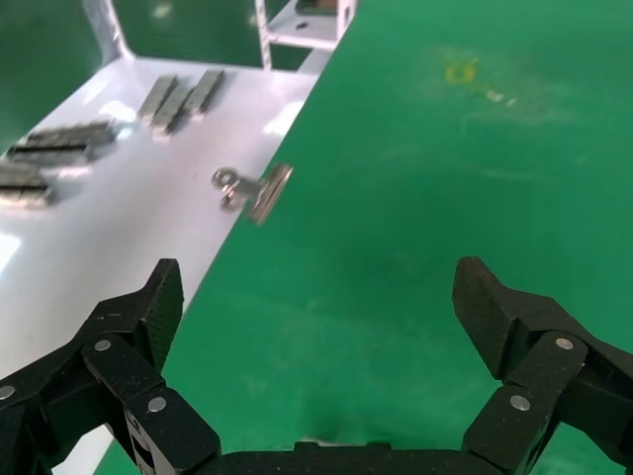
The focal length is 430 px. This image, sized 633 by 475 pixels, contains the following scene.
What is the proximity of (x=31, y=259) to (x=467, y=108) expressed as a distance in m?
0.510

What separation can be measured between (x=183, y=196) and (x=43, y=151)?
243mm

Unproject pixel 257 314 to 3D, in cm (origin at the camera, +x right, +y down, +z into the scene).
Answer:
(-4.6, 5.9, 33.0)

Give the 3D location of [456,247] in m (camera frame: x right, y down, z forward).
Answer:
(0.110, 0.008, 0.350)

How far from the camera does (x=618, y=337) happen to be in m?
0.299

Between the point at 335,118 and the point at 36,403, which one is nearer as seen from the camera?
the point at 36,403

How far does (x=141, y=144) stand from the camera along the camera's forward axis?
0.604 m

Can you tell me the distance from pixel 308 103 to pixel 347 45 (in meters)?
0.117

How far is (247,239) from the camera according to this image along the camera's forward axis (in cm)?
37.2

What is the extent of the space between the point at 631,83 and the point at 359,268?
13.31 inches

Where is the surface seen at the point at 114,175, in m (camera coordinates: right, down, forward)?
(-0.275, -0.084, 0.565)

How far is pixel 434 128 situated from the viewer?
0.431 metres

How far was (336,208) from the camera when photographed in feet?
1.259

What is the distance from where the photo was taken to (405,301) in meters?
0.327

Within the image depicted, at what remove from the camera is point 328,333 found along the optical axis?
1.039 ft

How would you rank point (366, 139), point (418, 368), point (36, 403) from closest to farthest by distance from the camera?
point (36, 403)
point (418, 368)
point (366, 139)

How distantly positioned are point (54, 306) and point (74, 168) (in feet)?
0.747

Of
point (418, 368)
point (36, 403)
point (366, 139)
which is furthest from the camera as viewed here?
point (366, 139)

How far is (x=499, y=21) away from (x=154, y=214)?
47.4cm

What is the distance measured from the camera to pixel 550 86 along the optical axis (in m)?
0.451

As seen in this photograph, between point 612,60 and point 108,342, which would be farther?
point 612,60

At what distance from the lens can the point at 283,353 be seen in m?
0.311

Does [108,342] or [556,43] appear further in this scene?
[556,43]
